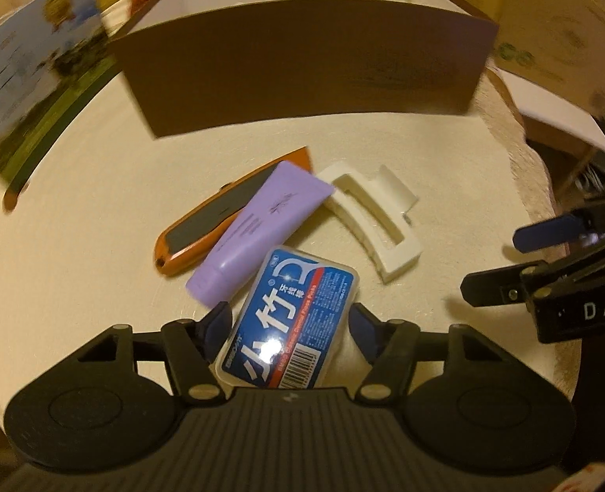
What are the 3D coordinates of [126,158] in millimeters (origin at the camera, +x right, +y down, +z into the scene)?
(-179, -88, 250)

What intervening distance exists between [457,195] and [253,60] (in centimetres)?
20.0

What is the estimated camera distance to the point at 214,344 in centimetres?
10.8

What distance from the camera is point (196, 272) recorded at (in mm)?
170

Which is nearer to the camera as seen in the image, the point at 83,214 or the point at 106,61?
the point at 83,214

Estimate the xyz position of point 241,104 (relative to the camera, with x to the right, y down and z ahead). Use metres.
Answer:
(-0.054, -0.127, 0.238)

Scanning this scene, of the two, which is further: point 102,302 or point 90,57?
point 90,57

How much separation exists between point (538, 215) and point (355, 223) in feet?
0.605

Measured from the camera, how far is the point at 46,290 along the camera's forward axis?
0.188 meters

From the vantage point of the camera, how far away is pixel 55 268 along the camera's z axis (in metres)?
0.198

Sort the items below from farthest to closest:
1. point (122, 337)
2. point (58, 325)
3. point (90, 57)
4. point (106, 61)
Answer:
point (106, 61) → point (90, 57) → point (58, 325) → point (122, 337)

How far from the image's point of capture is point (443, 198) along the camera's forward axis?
8.53 inches

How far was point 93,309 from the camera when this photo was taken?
182mm

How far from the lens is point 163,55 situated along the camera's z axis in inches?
6.95

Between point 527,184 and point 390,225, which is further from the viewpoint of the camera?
point 527,184

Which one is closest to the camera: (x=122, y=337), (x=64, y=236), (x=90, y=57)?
(x=122, y=337)

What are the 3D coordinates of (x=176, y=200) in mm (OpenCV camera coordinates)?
(-103, -37, 223)

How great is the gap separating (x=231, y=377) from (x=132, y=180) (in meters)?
0.210

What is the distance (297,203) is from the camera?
0.184 m

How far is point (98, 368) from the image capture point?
0.059 metres

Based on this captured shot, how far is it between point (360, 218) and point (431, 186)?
88 mm

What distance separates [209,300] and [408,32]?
25.0cm

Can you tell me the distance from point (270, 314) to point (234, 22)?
20.0cm
